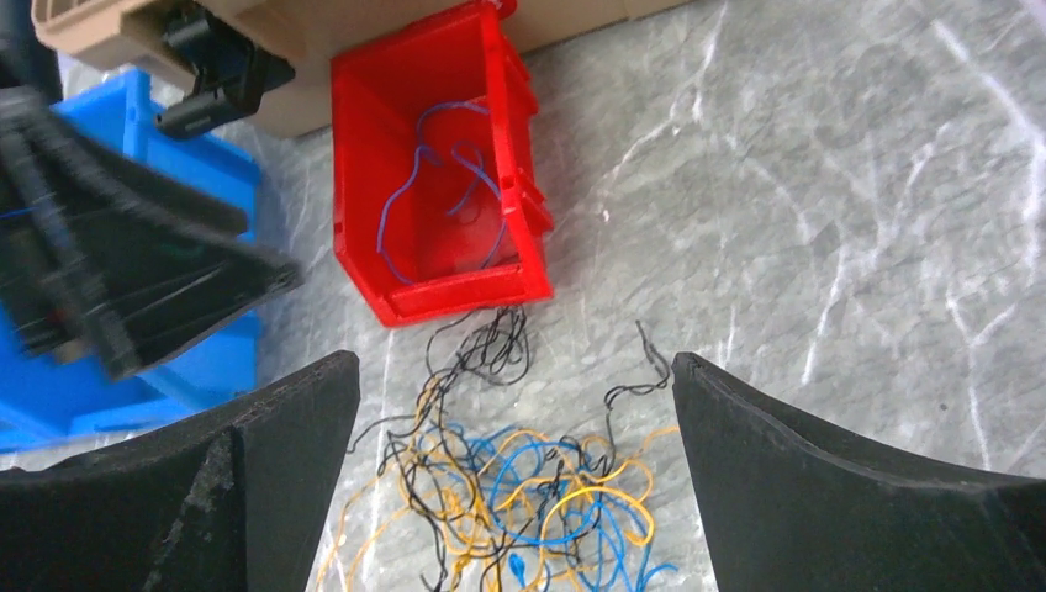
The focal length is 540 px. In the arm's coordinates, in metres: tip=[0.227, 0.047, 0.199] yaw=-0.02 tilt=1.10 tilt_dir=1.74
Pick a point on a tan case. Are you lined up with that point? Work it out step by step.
Tan case: at (102, 31)
Going straight down, the gripper lands at: (633, 383)
Gap right in the image ≈ -0.247 m
Gap up in the image ≈ 0.182 m
Image right, in the arm's axes = (cos(yaw), sin(yaw)) = (cos(-0.02), sin(-0.02)) = (1.000, -0.020)
Image up, in the arm's axes = (-sin(yaw), cos(yaw)) = (0.020, 1.000)
Move = gap right × image right + gap up × image up = -0.247 × (1.000, -0.020) + 0.182 × (0.020, 1.000) = (-0.243, 0.187) m
New position = tip + move = (0.227, 0.047) + (-0.243, 0.187) = (-0.016, 0.234) m
Distance to move = √((-0.243)² + 0.187²) = 0.307 m
Lined up (within 0.02 m)? 0.307 ≥ 0.02, so no
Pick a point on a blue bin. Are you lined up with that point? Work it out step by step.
Blue bin: at (74, 403)
Going straight down, the gripper lands at: (633, 383)
Gap right in the image ≈ -0.422 m
Gap up in the image ≈ -0.015 m
Image right, in the arm's axes = (cos(yaw), sin(yaw)) = (cos(-0.02), sin(-0.02)) = (1.000, -0.020)
Image up, in the arm's axes = (-sin(yaw), cos(yaw)) = (0.020, 1.000)
Move = gap right × image right + gap up × image up = -0.422 × (1.000, -0.020) + (-0.015) × (0.020, 1.000) = (-0.422, -0.007) m
New position = tip + move = (0.227, 0.047) + (-0.422, -0.007) = (-0.195, 0.040) m
Distance to move = √((-0.422)² + (-0.007)²) = 0.422 m
Lined up (within 0.02 m)? 0.422 ≥ 0.02, so no
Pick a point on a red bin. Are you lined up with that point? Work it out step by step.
Red bin: at (440, 215)
Going straight down, the gripper lands at: (633, 383)
Gap right in the image ≈ -0.136 m
Gap up in the image ≈ 0.123 m
Image right, in the arm's axes = (cos(yaw), sin(yaw)) = (cos(-0.02), sin(-0.02)) = (1.000, -0.020)
Image up, in the arm's axes = (-sin(yaw), cos(yaw)) = (0.020, 1.000)
Move = gap right × image right + gap up × image up = -0.136 × (1.000, -0.020) + 0.123 × (0.020, 1.000) = (-0.134, 0.126) m
New position = tip + move = (0.227, 0.047) + (-0.134, 0.126) = (0.093, 0.173) m
Distance to move = √((-0.134)² + 0.126²) = 0.184 m
Lined up (within 0.02 m)? 0.184 ≥ 0.02, so no
